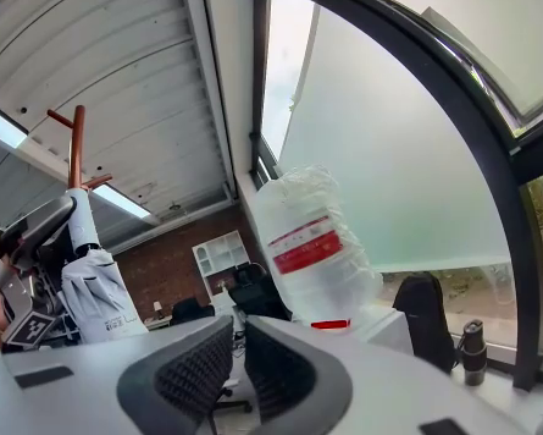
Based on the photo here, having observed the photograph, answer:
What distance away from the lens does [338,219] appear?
507 millimetres

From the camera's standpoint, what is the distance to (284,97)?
1.402 meters

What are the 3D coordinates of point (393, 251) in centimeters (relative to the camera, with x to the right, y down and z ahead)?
(67.6, 17.7, 94.5)

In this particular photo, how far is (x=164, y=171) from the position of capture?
8.101 feet

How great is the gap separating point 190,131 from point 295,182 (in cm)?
213.6

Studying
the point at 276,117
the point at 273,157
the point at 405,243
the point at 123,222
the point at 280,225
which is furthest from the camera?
the point at 123,222

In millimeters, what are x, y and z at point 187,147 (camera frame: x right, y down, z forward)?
(-1136, -988, 2294)

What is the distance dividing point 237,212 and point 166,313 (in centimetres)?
264.8

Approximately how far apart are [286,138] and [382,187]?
101.6cm

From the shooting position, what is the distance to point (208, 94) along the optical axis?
5.221ft

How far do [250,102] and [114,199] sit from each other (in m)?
2.080

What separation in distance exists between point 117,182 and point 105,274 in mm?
2874

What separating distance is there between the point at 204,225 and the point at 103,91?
298.5 centimetres

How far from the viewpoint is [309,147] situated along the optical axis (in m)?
1.354

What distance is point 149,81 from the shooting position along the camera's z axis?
1236 millimetres

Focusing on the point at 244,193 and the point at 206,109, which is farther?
the point at 244,193

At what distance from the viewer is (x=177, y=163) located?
8.109 feet

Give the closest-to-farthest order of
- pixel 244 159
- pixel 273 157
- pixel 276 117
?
pixel 276 117 < pixel 273 157 < pixel 244 159

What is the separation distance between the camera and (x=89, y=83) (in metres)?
0.894

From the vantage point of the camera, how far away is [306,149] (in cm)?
140.2

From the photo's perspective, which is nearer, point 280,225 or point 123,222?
point 280,225

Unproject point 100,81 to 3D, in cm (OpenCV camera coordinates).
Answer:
(-136.6, -118.6, 94.7)

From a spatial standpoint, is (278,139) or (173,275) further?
(173,275)
